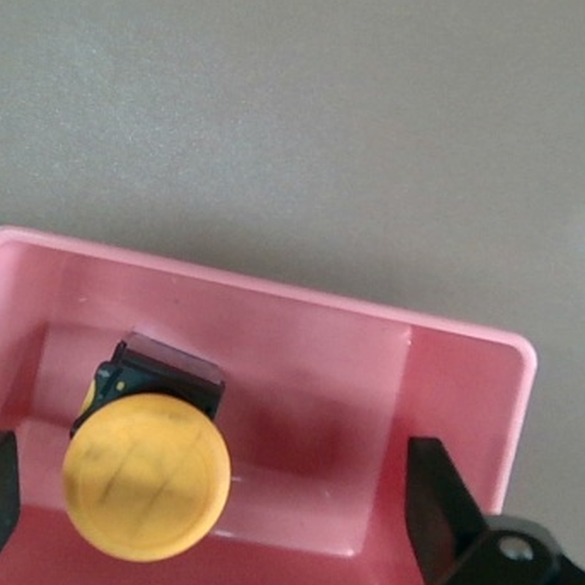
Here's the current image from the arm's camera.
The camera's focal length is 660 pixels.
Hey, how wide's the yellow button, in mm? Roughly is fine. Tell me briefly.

37 mm, roughly.

